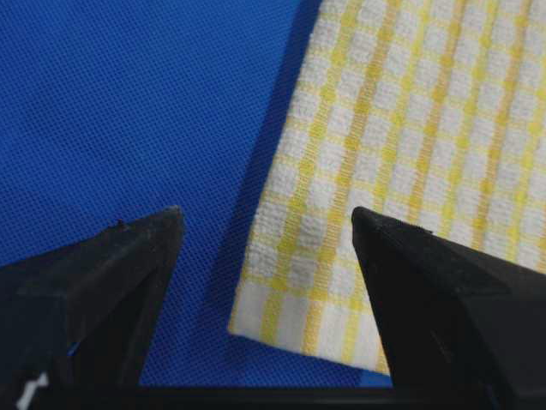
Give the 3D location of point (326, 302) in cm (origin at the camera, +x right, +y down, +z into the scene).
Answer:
(1.6, 3.0, 17.0)

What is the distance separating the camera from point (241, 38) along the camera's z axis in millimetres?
186

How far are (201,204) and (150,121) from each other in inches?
1.27

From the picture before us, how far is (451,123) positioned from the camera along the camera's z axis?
7.32 inches

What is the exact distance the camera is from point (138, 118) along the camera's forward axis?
17.8 cm

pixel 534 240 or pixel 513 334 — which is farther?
pixel 534 240

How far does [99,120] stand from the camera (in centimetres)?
17.6

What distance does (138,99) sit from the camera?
17.8 centimetres

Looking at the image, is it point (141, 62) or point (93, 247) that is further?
point (141, 62)

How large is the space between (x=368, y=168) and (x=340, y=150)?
1.1 centimetres

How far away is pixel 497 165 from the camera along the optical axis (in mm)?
188

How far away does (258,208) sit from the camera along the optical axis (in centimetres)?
17.1

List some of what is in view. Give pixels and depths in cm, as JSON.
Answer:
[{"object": "towel", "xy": [410, 128], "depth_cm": 18.3}]

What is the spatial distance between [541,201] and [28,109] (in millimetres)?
175

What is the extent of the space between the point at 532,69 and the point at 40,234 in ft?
0.580

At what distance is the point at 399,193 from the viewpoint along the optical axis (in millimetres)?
180

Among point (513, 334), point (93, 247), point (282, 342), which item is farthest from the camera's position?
point (282, 342)

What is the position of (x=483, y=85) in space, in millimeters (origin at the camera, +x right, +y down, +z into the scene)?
(73, -42, 190)
